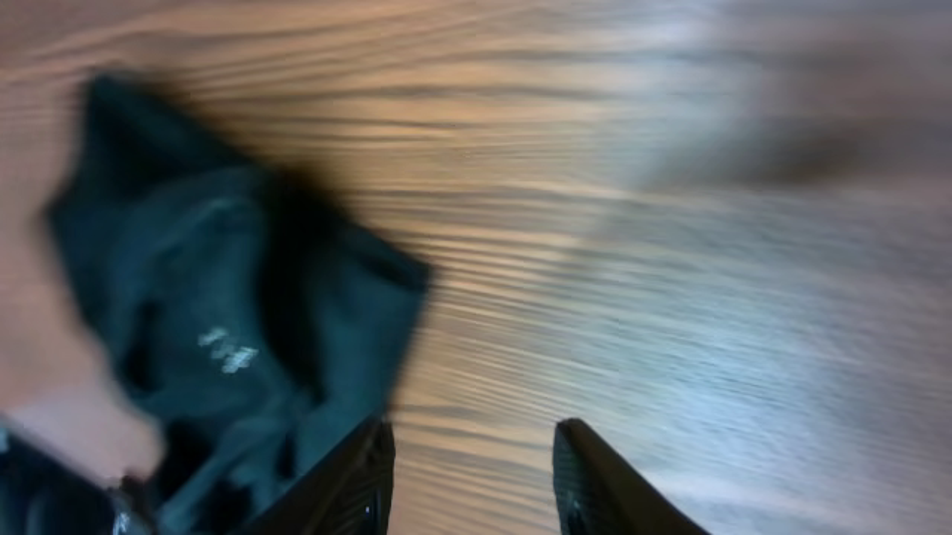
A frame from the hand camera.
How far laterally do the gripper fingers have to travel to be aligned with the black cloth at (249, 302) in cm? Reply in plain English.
Maybe 8.5cm to the left.
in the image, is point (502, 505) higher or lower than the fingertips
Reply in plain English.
In the image, point (502, 505) appears lower than the fingertips.
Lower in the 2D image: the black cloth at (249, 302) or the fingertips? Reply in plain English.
In the 2D image, the fingertips appear lower than the black cloth at (249, 302).
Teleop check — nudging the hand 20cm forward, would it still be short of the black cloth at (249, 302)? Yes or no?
No.
